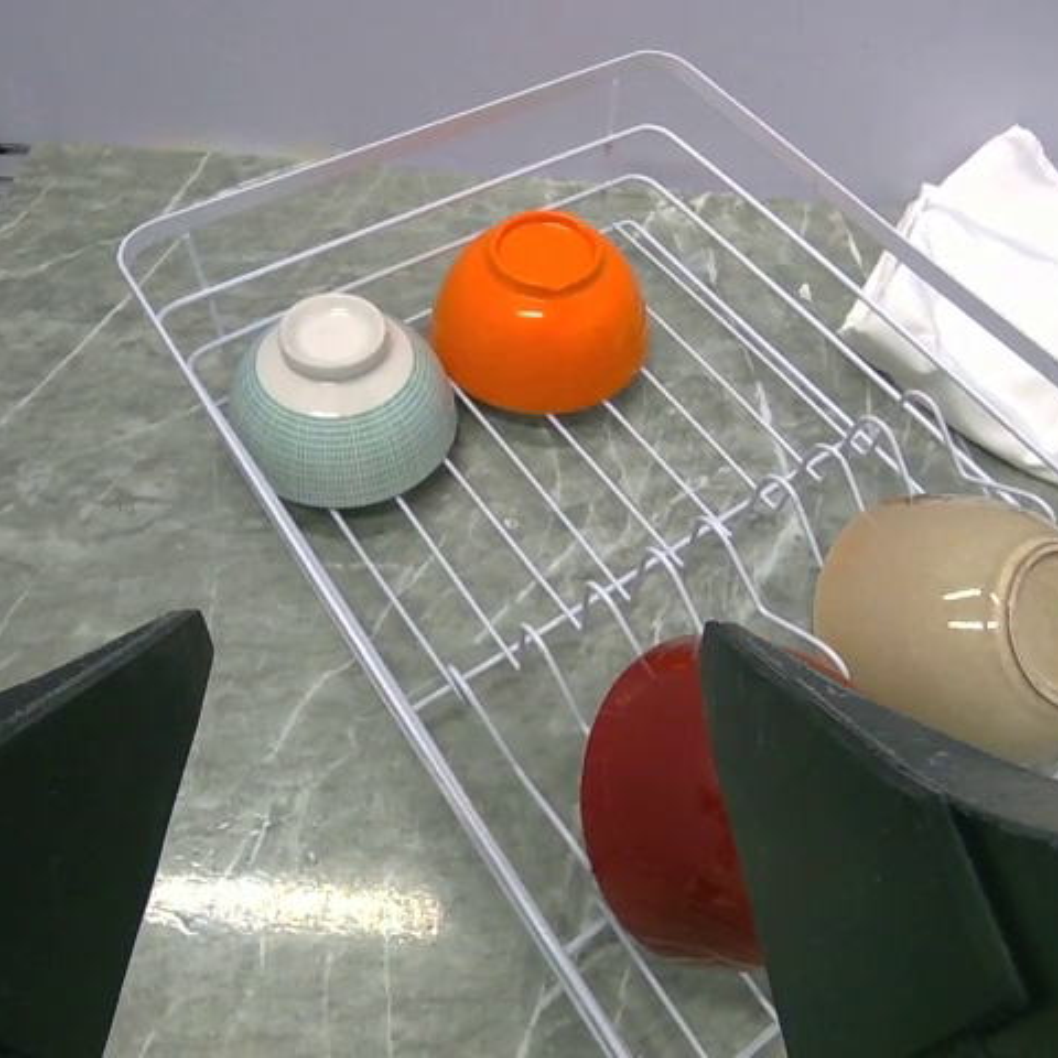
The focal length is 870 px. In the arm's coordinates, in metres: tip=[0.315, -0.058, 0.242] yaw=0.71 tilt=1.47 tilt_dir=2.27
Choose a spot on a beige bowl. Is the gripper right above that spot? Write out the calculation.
Beige bowl: pixel (970, 618)
Going straight down, the gripper lands at: (425, 896)
Gap right in the picture: about 0.181 m
Gap up in the picture: about 0.073 m
Picture right, in the arm's axes = (cos(yaw), sin(yaw)) = (cos(0.71), sin(0.71)) = (0.758, 0.652)
Picture up, in the arm's axes = (-sin(yaw), cos(yaw)) = (-0.652, 0.758)
Move = gap right * picture right + gap up * picture up = 0.181 * (0.758, 0.652) + 0.073 * (-0.652, 0.758) = (0.090, 0.173) m
Goal = tip + move = (0.315, -0.058) + (0.090, 0.173) = (0.405, 0.115) m
Distance to move = sqrt(0.090^2 + 0.173^2) = 0.195 m
Lined up (within 0.02 m)? 0.195 >= 0.02, so no
